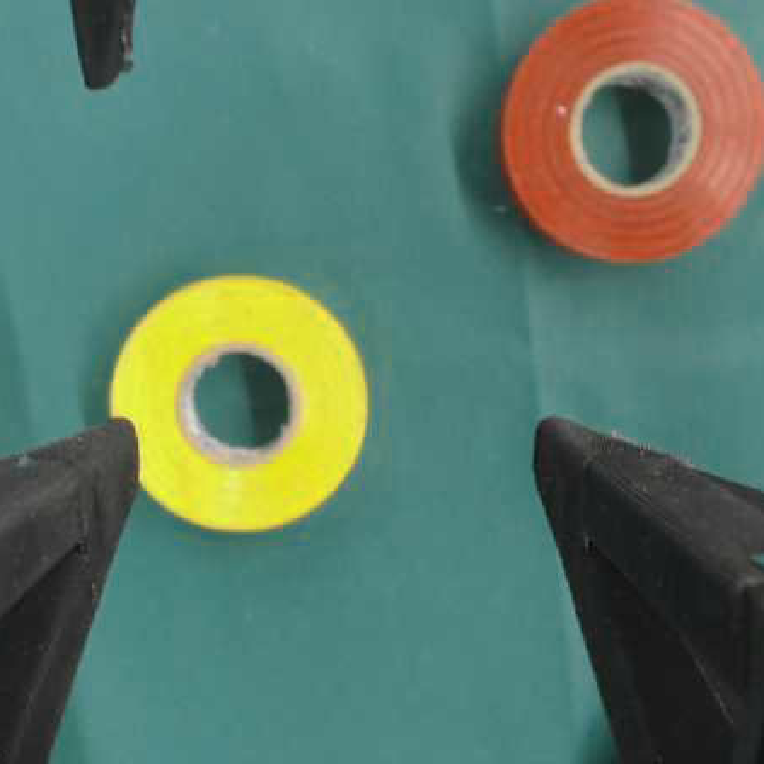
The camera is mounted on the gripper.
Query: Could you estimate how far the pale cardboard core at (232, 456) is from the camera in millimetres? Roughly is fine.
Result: About 321 mm.
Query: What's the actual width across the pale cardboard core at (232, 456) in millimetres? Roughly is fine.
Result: About 37 mm.
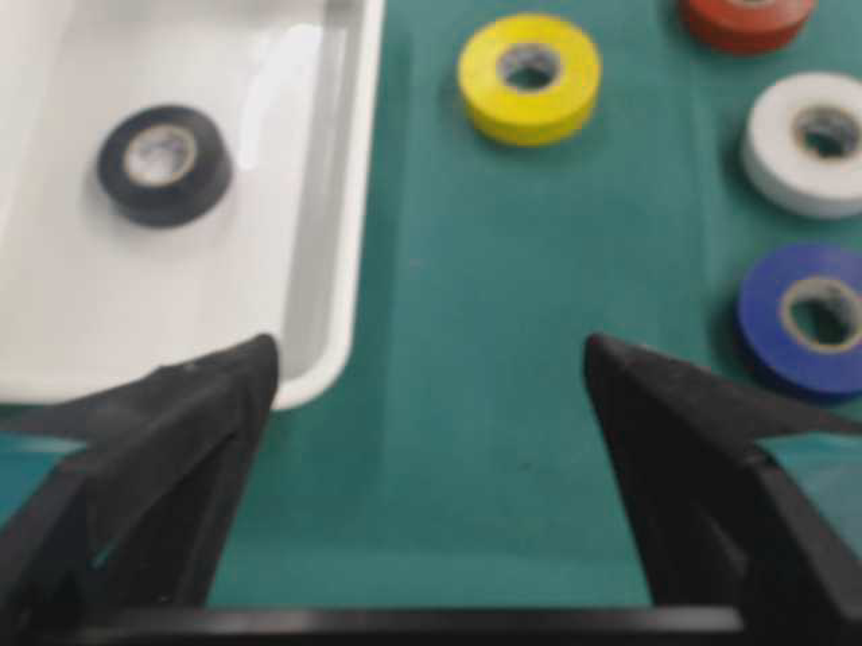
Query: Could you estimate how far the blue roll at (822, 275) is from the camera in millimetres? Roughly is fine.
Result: About 396 mm.
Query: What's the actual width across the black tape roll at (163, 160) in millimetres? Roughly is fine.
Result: About 64 mm.
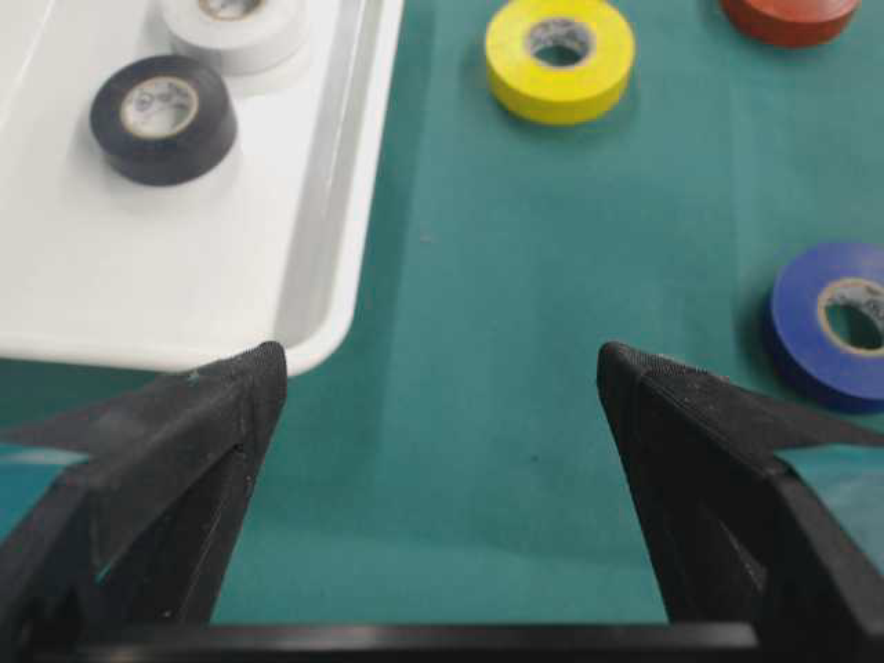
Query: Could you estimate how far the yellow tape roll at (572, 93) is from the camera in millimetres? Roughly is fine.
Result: About 430 mm.
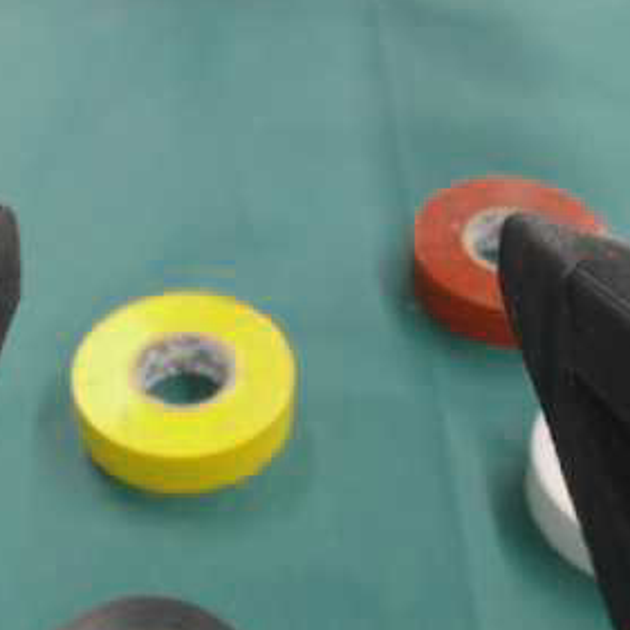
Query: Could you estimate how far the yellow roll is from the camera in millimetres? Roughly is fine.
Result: About 496 mm.
